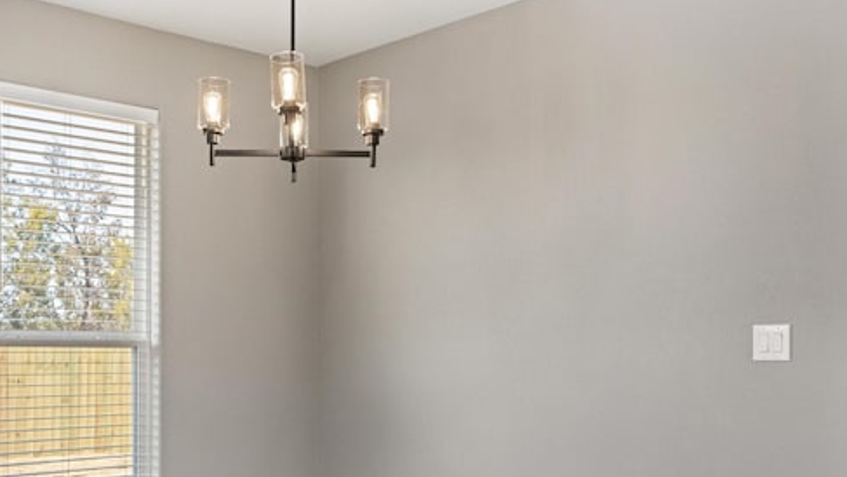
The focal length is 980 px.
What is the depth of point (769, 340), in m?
3.214
